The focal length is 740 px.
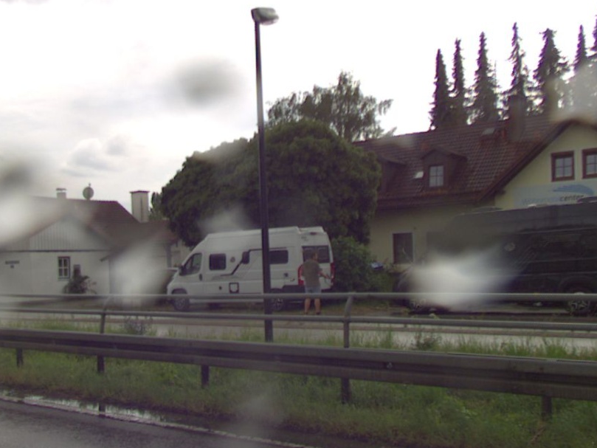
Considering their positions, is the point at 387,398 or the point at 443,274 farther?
the point at 443,274

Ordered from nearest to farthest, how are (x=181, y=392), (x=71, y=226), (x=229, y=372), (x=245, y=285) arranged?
(x=181, y=392) < (x=229, y=372) < (x=245, y=285) < (x=71, y=226)

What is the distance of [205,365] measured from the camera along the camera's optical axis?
8.60 meters

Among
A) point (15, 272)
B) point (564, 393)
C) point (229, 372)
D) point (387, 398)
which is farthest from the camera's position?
point (15, 272)

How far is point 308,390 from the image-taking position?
8.41 meters

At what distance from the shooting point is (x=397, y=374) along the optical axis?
7193mm

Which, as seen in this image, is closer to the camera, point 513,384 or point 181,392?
point 513,384

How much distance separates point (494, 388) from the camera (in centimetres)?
673

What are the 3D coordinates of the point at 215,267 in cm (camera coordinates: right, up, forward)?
(-285, -143, 2493)

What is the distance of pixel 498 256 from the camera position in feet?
65.2

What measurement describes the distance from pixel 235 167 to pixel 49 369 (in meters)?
18.0

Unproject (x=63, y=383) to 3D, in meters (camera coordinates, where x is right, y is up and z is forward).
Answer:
(-3.20, -2.11, 9.62)

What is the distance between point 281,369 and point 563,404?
2.84m

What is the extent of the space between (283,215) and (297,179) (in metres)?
1.34

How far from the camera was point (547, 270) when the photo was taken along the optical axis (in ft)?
63.0

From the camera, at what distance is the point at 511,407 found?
306 inches

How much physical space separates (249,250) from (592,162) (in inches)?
786

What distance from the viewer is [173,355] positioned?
29.1ft

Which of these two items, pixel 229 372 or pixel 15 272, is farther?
pixel 15 272

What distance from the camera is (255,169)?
2698cm

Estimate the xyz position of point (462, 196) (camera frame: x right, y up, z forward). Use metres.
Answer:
(6.97, 1.09, 33.61)

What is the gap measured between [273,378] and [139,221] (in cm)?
4982

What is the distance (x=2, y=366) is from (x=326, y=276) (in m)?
11.2
